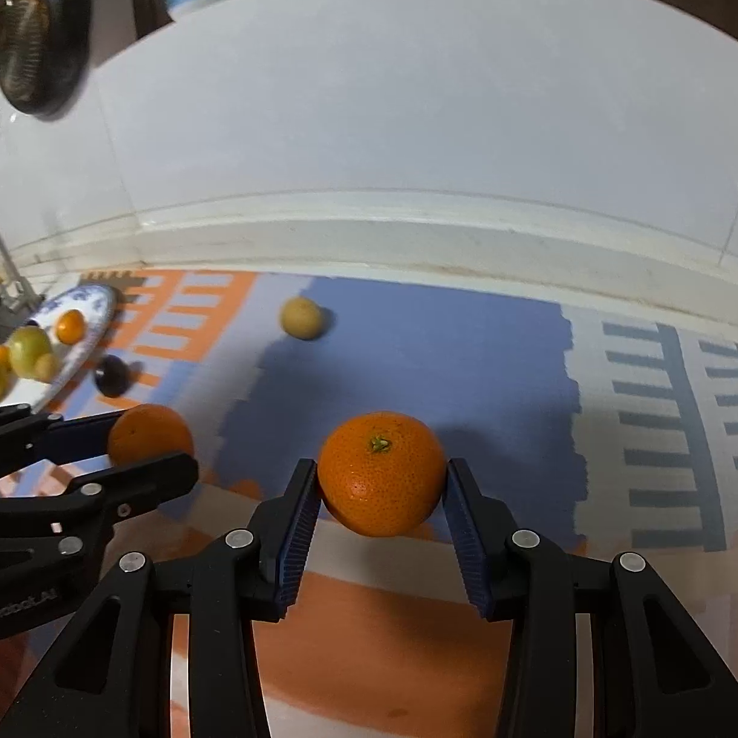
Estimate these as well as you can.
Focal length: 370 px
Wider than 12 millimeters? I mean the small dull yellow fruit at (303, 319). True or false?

true

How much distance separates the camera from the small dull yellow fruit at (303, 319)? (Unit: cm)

about 23.1 centimeters

